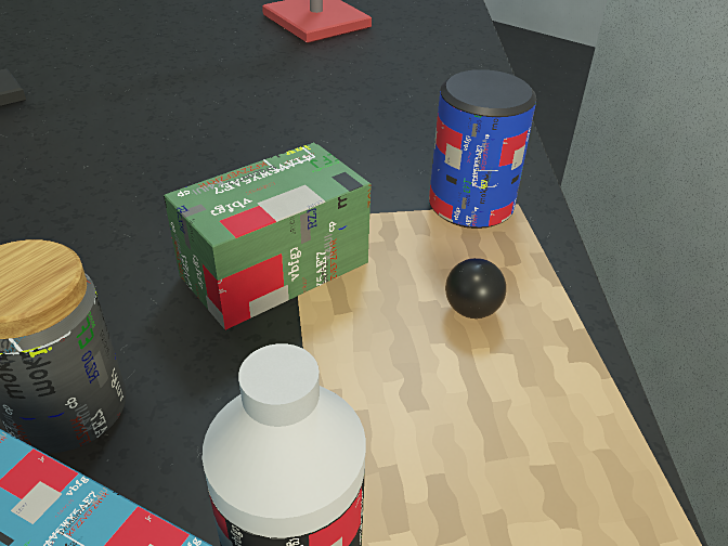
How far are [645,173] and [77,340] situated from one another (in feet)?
3.54

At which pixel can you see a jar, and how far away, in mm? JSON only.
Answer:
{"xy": [39, 343], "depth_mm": 346}

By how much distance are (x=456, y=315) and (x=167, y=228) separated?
0.813ft

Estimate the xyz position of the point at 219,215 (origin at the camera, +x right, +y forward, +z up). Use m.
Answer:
(-0.095, 0.457, 0.038)

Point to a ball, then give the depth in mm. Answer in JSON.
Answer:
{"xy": [476, 288], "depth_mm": 467}

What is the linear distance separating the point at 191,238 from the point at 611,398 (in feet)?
0.96

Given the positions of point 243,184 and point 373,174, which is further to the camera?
point 373,174

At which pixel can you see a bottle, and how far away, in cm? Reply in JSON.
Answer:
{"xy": [285, 457], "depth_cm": 26.3}

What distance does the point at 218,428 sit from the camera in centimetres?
28.3

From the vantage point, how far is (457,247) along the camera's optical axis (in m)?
0.56

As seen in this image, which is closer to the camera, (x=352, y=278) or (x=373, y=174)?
(x=352, y=278)

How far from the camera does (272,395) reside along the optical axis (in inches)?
9.95

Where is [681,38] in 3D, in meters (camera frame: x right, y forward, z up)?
(0.497, 1.076, 0.367)

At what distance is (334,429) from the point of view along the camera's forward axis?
10.84 inches

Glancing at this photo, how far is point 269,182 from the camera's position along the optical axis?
48.8 cm

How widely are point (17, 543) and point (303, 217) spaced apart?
0.26 m

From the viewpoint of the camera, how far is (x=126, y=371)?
0.45 meters

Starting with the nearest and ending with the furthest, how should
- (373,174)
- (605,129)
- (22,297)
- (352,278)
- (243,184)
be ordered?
1. (22,297)
2. (243,184)
3. (352,278)
4. (373,174)
5. (605,129)

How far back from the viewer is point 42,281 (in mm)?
353

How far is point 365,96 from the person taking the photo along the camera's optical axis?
755mm

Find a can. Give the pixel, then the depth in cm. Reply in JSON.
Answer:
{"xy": [480, 146], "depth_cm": 52.3}
